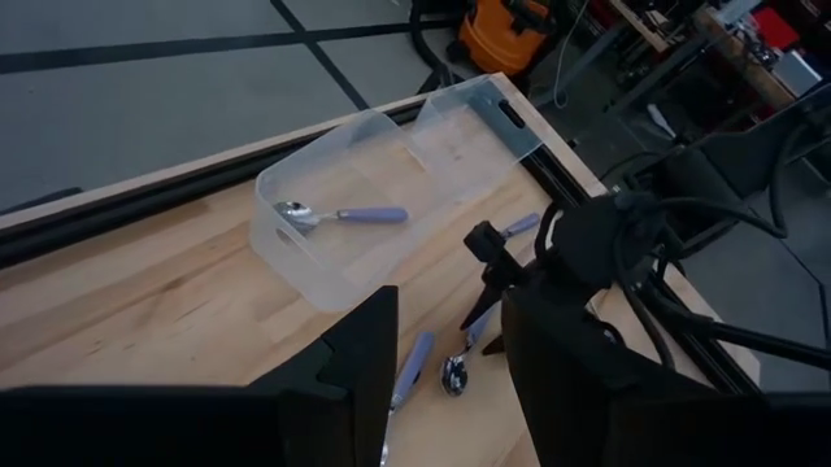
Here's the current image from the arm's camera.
Query: Forward distance along the gripper's pointing direction, fingertips to the spoon located at [299, 212]?
Result: 307 millimeters.
Query: Is the spoon located at [299, 212] left or right of the robot hand?
Result: Left.
